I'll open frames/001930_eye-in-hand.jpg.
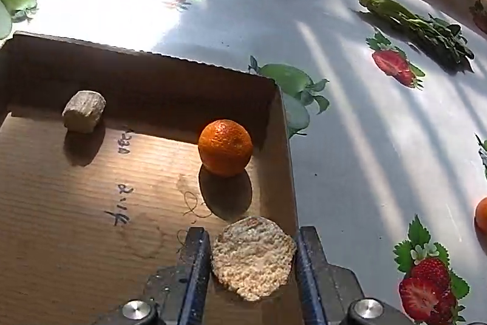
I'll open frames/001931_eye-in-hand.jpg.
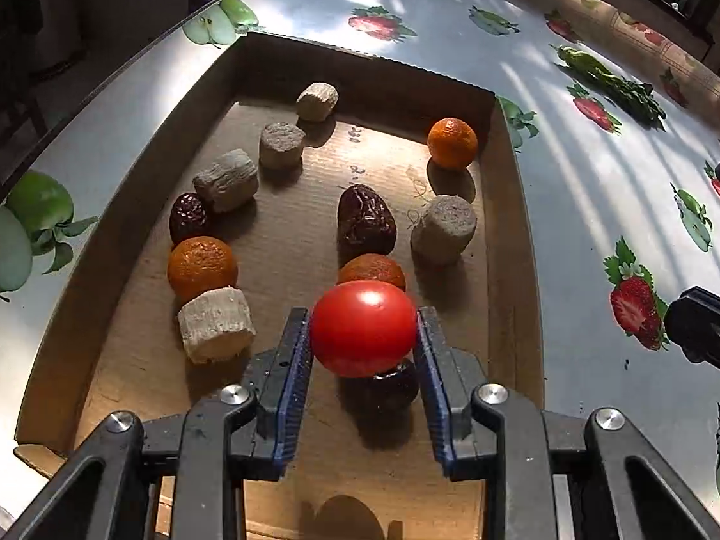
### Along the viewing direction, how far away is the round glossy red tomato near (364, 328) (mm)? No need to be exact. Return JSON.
{"estimate_mm": 108}

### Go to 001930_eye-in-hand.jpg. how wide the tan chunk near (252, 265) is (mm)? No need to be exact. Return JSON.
{"estimate_mm": 26}

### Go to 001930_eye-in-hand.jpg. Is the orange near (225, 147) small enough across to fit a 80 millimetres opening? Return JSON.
{"estimate": true}

